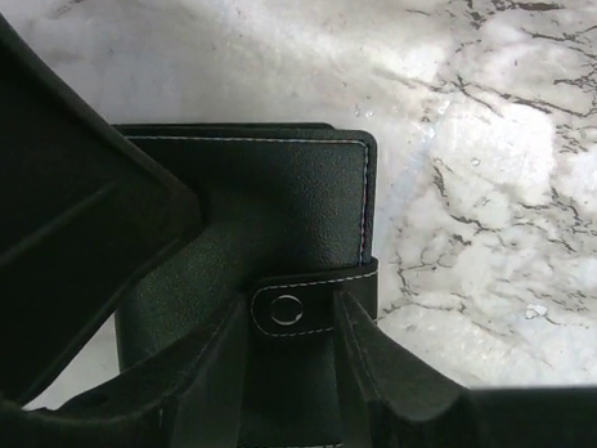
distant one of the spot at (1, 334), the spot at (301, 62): The spot at (301, 62).
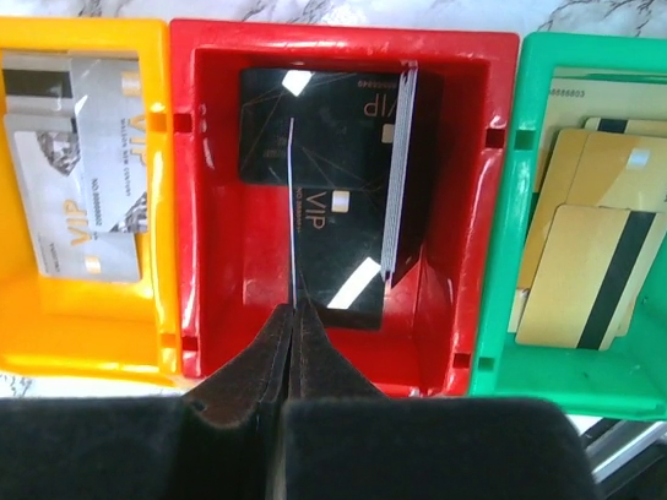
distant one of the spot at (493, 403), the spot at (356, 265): The spot at (356, 265).
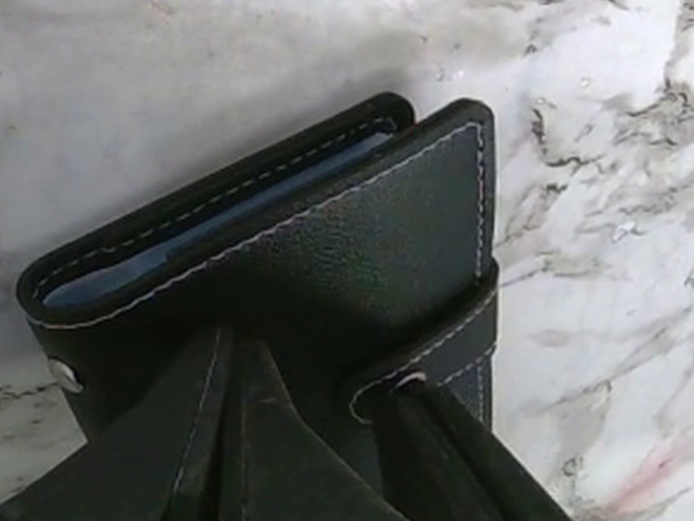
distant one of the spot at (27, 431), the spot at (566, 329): The spot at (566, 329).
